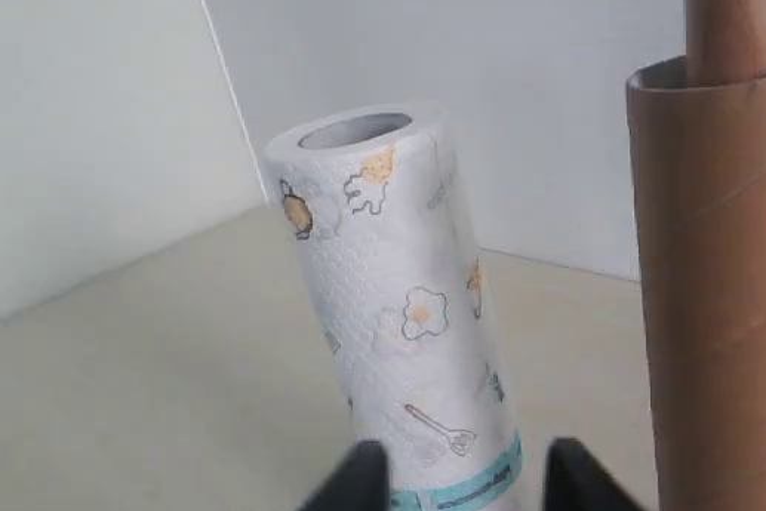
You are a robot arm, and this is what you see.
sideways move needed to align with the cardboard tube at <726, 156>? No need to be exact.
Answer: Right: 7 centimetres.
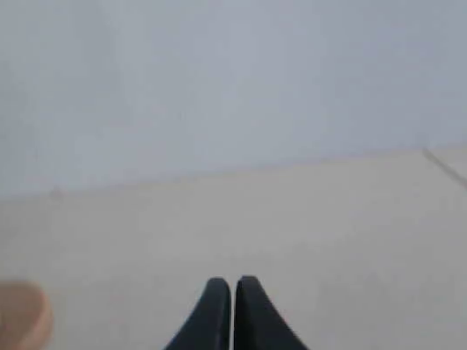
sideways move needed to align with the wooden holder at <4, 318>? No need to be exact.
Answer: Left: 21 centimetres.
